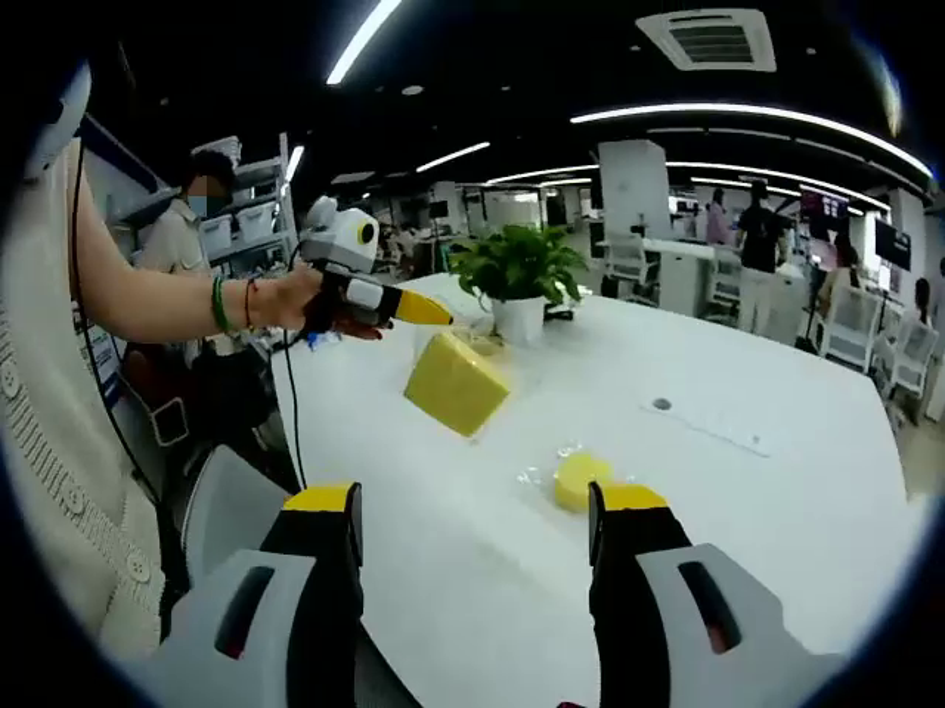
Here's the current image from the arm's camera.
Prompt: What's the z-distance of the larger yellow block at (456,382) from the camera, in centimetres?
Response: Around 27.6 centimetres.

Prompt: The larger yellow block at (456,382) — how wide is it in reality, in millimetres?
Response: That'd be about 85 millimetres.

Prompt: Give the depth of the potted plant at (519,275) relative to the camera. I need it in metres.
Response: Close to 0.718 metres.

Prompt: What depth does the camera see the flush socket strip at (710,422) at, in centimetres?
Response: Roughly 44.5 centimetres.

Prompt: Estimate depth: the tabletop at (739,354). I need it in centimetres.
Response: Around 64.0 centimetres.

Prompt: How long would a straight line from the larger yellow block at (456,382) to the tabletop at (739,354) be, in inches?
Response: Best guess: 33.1 inches.

